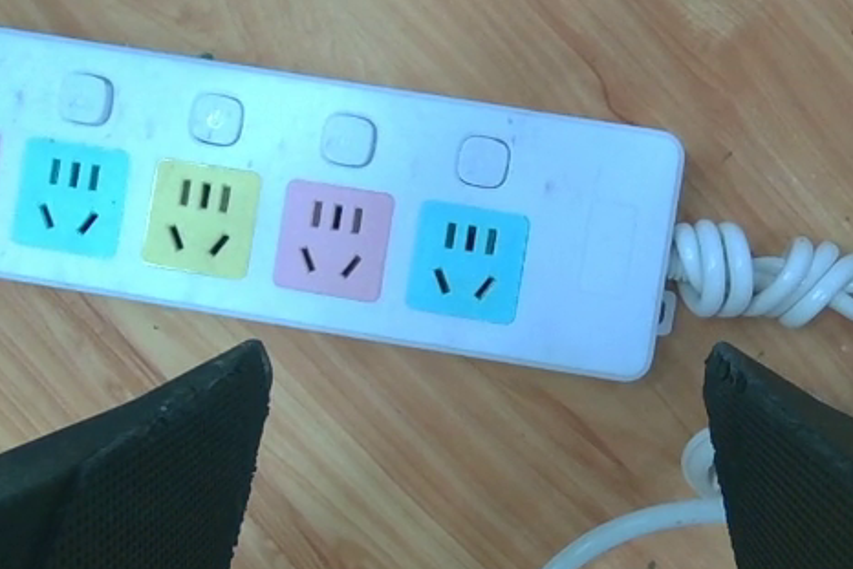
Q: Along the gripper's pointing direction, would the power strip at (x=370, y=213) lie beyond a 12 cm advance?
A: no
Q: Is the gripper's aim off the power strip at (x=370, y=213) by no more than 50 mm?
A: no
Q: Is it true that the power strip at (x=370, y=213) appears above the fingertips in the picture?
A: yes
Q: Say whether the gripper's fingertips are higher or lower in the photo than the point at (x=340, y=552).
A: higher
